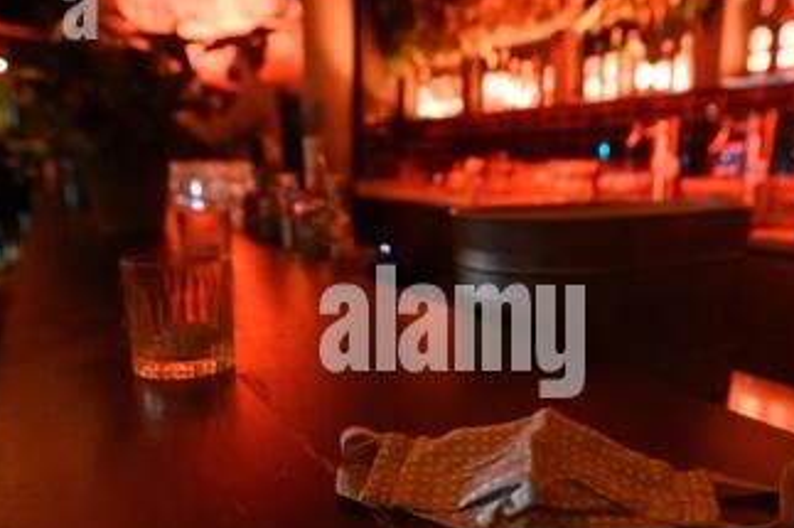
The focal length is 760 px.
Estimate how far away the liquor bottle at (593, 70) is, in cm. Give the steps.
Edge pixels: (591, 33), (589, 99)
Actual size ≈ 28.9 cm
Apparent size = √((591 - 589)² + (99 - 33)²) = 66 px
Distance = focal length × actual size / apparent size = 760 × 28.9 / 66 = 332.8 cm
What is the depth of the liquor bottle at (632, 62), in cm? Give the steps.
Edge pixels: (637, 31), (624, 94)
Actual size ≈ 26.3 cm
Apparent size = √((637 - 624)² + (94 - 31)²) = 64 px
Distance = focal length × actual size / apparent size = 760 × 26.3 / 64 = 312.3 cm
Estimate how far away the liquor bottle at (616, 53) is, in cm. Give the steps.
Edge pixels: (616, 30), (610, 97)
Actual size ≈ 28.4 cm
Apparent size = √((616 - 610)² + (97 - 30)²) = 67 px
Distance = focal length × actual size / apparent size = 760 × 28.4 / 67 = 322.1 cm
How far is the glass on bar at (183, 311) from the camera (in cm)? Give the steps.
Edge pixels: (178, 260), (178, 381)
Actual size ≈ 12.0 cm
Apparent size = 381 - 260 = 121 px
Distance = focal length × actual size / apparent size = 760 × 12.0 / 121 = 75.4 cm
